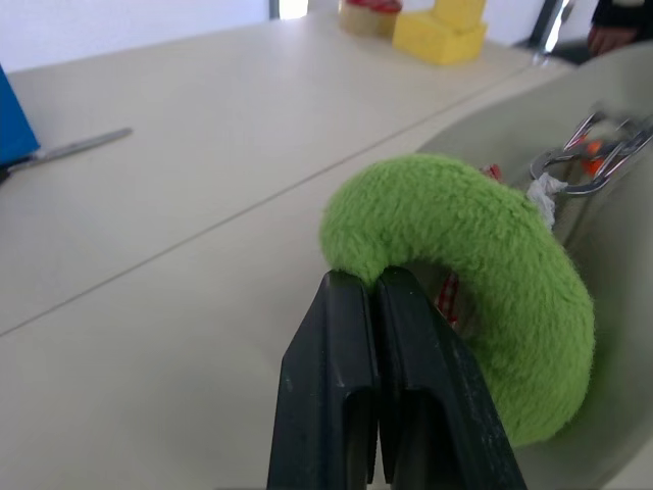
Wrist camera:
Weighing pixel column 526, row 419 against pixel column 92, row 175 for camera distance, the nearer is pixel column 526, row 419.
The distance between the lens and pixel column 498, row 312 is 81 mm.
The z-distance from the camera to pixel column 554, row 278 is 76 mm.
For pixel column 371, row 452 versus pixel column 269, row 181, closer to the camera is pixel column 371, row 452.
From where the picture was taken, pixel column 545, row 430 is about 82 mm away.
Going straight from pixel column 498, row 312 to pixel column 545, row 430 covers 26 mm.
